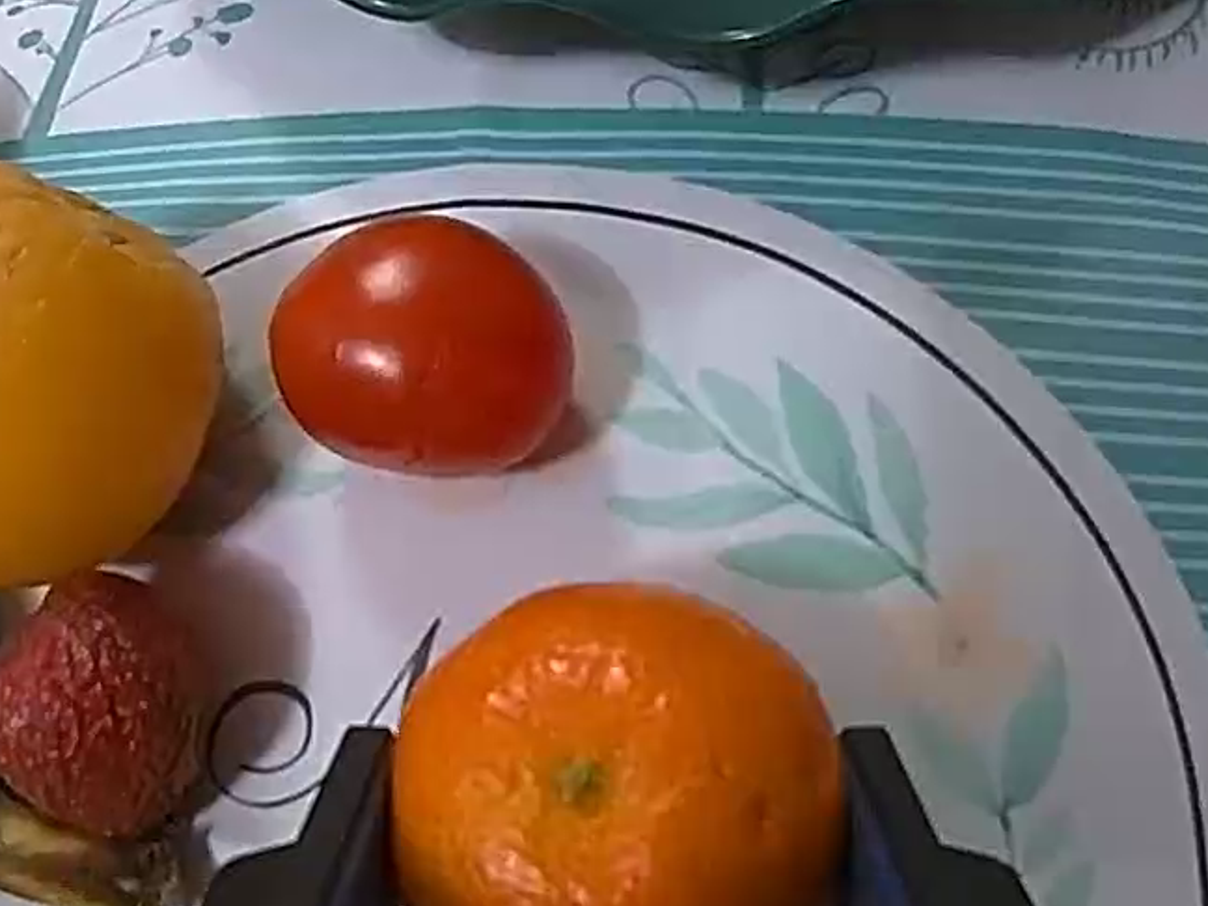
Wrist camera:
Q: Moving the rough red lychee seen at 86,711 which way, left or right, would make it less off-centre in the picture?
A: Right
Q: Looking from the camera, where would a wedge on the glossy tomato seen at 418,349 stop it from drifting sideways into the rough red lychee, left or right?
A: Left
Q: Swinging the camera to the left, is the glossy tomato seen at 418,349 lost from view earlier or later than the middle of the current shot?
A: Later
